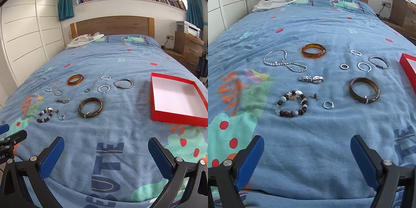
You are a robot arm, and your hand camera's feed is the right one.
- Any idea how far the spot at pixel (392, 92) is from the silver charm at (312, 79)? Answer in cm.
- 20.3 cm
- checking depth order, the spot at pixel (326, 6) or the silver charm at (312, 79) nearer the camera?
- The silver charm at (312, 79)
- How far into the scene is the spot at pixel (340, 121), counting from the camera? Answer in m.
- 0.227 m
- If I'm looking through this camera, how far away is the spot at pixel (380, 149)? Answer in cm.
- 19.4 cm
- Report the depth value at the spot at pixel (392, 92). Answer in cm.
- 26.9 cm
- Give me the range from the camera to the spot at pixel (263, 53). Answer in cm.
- 36.9 cm
